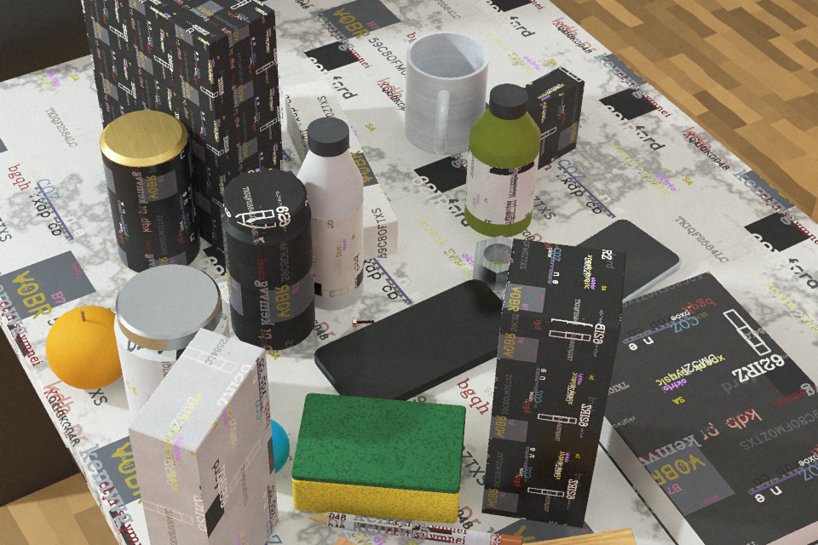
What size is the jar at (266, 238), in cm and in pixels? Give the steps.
True size ≈ 14.1 cm
Opposite edges: (264, 168), (271, 350)
Size in the image = sqrt((271 - 264)^2 + (350 - 168)^2) = 182 px
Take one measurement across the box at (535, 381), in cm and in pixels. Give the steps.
True size ≈ 6.9 cm
Opposite edges: (495, 376), (607, 390)
Size in the image = sqrt((607 - 495)^2 + (390 - 376)^2) = 113 px
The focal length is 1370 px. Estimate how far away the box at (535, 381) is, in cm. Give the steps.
Distance = focal length * true size / size in the image = 1370 * 6.9 / 113 = 83.7 cm
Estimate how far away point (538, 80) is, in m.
1.168
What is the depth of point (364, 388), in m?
1.004
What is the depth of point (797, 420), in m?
0.959
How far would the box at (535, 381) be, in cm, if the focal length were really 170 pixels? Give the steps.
Distance = focal length * true size / size in the image = 170 * 6.9 / 113 = 10.4 cm
